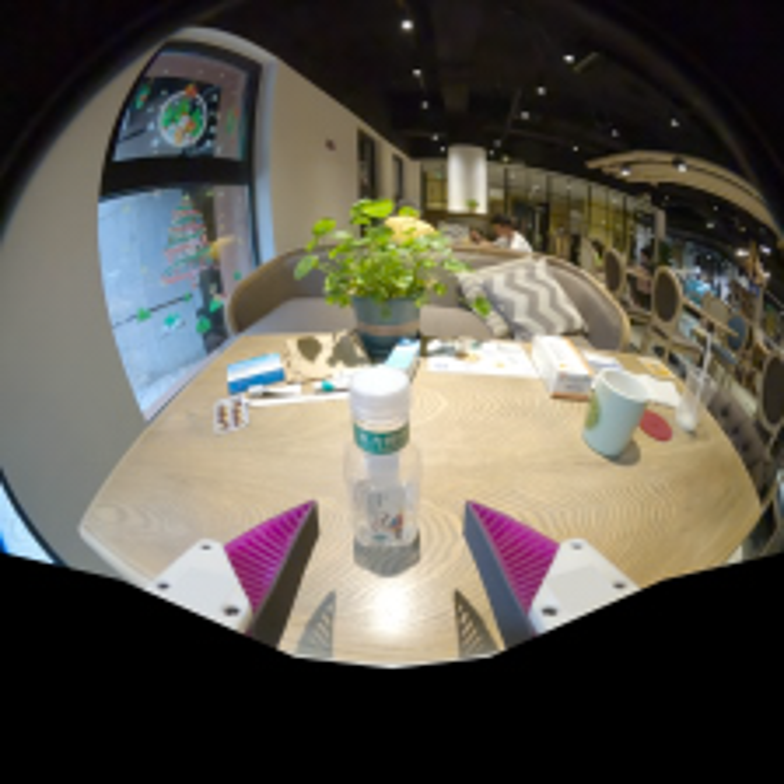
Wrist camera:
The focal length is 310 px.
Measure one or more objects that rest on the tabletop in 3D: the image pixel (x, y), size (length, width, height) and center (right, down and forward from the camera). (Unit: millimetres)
- clear plastic bottle: [379, 463]; [55, 39, 161]; [-8, 67, 226] mm

